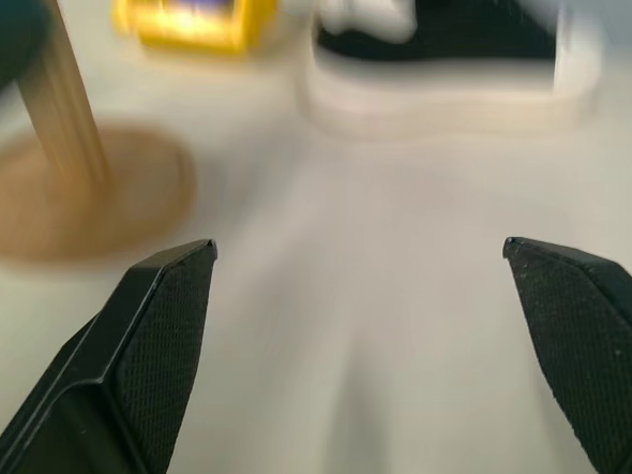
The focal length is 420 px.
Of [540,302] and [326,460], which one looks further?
[326,460]

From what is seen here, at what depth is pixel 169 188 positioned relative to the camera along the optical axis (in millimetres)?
247

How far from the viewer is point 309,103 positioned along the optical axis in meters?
0.324

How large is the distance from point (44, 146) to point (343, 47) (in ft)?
0.634

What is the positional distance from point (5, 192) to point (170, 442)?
0.237 metres

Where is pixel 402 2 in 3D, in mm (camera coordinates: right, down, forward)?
(57, -154, 274)

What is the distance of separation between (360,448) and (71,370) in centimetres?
12.1

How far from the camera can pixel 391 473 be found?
146 millimetres

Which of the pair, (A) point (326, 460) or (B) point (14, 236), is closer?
(A) point (326, 460)

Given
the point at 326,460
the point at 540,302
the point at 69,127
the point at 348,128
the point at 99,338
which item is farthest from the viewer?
the point at 348,128

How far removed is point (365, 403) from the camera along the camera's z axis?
0.541 ft

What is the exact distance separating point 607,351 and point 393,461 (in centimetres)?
10.5

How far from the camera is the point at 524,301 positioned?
0.095m

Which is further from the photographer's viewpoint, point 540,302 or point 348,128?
point 348,128

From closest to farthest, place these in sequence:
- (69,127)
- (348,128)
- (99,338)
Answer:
1. (99,338)
2. (69,127)
3. (348,128)

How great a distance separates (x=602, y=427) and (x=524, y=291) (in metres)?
0.033

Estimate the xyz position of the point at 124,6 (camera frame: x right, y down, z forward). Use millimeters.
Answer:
(-164, -198, 360)

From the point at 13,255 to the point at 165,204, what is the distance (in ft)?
0.252

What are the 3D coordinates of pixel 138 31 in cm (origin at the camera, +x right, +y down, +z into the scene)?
(-15.5, -18.0, 36.7)

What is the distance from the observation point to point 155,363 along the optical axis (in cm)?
6.8

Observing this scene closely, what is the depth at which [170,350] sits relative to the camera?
0.074 meters

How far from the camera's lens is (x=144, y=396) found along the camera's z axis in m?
0.065

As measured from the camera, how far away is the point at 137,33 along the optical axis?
0.371 metres
